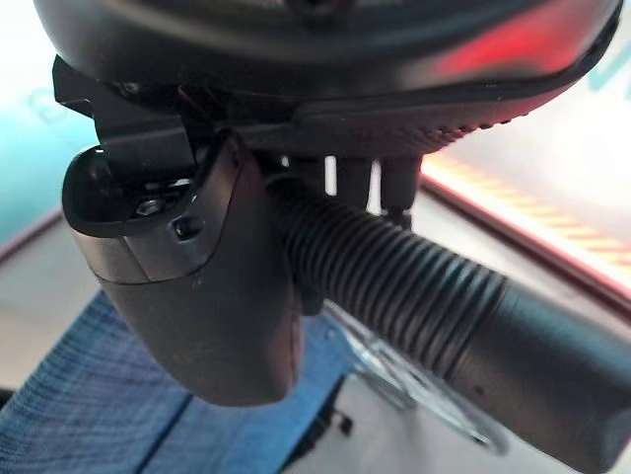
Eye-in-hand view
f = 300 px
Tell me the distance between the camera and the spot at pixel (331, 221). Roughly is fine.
8 cm.
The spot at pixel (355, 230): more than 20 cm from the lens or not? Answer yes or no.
No.
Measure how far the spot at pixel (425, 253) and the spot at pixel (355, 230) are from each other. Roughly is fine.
2 cm.
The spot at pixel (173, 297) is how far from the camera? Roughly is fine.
6 cm.
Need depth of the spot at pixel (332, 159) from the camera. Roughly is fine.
11 cm.
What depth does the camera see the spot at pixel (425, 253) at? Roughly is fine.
7 cm.
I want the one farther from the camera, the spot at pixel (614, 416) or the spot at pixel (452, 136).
The spot at pixel (452, 136).
